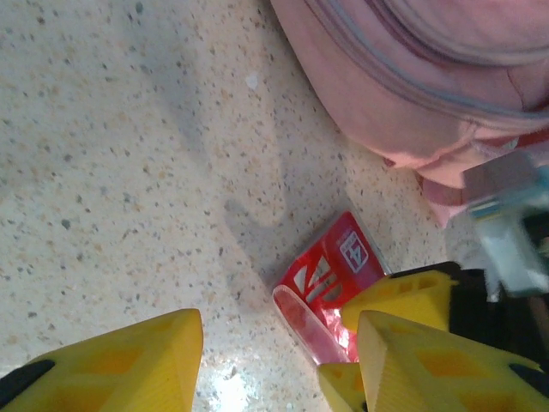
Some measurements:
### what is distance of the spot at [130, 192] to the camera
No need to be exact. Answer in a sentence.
Along the camera's viewing axis, the spot at [130, 192] is 16 cm out.

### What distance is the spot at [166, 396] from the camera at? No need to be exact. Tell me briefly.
The spot at [166, 396] is at a depth of 7 cm.

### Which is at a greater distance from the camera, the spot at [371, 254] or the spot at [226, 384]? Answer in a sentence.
Comparing the spot at [226, 384] and the spot at [371, 254], the more distant object is the spot at [371, 254].

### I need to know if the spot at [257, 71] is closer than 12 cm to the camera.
no

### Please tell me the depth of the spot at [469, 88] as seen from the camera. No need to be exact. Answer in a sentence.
From the viewpoint of this photo, the spot at [469, 88] is 18 cm away.

